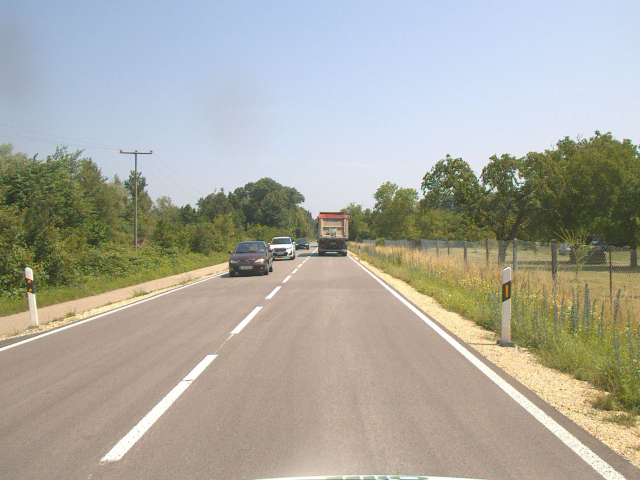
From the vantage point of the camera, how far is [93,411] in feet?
19.5

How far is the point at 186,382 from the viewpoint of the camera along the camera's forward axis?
275 inches

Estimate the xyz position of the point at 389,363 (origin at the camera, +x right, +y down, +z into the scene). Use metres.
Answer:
(0.85, 1.44, 7.88)

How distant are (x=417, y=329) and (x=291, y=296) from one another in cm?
644

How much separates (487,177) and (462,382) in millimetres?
38696

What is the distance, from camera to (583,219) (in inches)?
2112

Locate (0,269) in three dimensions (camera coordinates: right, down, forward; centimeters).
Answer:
(-911, 80, 1875)

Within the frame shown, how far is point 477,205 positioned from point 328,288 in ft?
77.5

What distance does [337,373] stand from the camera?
24.3 ft

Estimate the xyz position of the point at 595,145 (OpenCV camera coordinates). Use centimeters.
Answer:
(1956, -639, 4516)

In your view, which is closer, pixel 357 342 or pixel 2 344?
pixel 357 342

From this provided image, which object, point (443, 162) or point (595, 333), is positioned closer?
point (595, 333)

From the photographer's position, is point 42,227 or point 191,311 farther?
point 42,227

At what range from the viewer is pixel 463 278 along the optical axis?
1994 cm

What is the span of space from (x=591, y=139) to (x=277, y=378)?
1719 inches

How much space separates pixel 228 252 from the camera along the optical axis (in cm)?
6150

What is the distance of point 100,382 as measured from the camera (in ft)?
23.5

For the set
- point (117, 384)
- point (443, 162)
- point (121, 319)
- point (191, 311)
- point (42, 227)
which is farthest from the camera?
point (443, 162)

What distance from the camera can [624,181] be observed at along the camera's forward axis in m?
43.9

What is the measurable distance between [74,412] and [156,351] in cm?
327

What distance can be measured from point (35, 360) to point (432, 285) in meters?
13.4

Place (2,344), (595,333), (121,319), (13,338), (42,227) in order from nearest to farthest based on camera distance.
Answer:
(595,333) → (2,344) → (13,338) → (121,319) → (42,227)

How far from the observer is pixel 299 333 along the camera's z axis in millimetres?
10442
